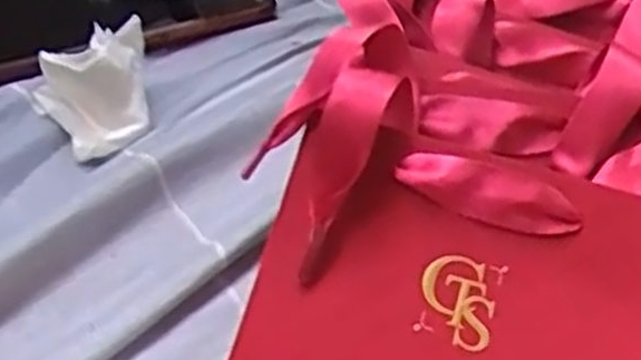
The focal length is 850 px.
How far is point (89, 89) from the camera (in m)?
0.363
